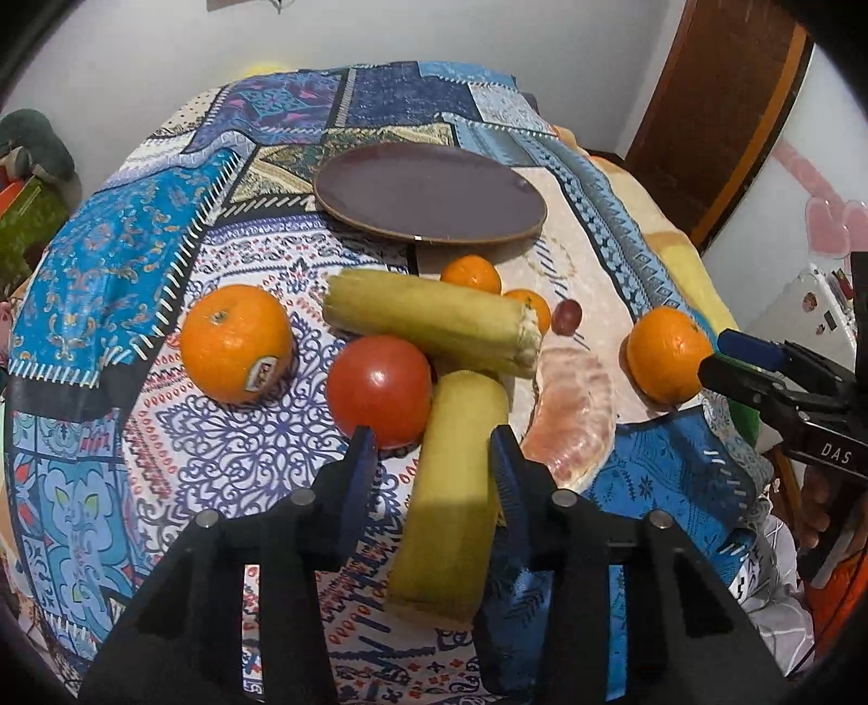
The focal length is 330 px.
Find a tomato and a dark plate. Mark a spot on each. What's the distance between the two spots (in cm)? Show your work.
Tomato: at (378, 385), depth ≈ 13.0 cm
Dark plate: at (393, 189), depth ≈ 26.1 cm
Difference across the image ≈ 15.2 cm
Depth difference = 26.1 - 13.0 = 13.1 cm
Total distance = √(difference across the image² + depth difference²) = √(15.2² + 13.1²) = 20.1 cm
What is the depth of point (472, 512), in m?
0.112
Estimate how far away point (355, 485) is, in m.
0.088
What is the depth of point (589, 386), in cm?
15.8
